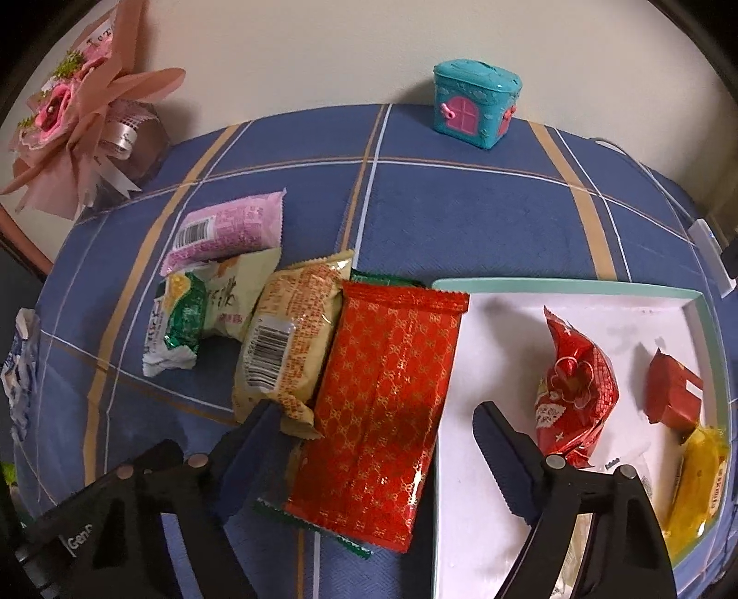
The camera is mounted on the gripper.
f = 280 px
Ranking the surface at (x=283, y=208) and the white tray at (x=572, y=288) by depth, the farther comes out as the surface at (x=283, y=208).
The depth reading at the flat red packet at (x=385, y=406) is 12 centimeters.
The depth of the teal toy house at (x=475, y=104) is 20 centimeters.
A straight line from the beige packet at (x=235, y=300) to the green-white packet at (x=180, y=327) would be 4 centimeters long.
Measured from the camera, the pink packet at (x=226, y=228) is 17 centimeters away.
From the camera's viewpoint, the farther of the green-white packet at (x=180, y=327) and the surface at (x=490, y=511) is the green-white packet at (x=180, y=327).
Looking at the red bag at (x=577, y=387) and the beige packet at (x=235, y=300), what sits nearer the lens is the red bag.
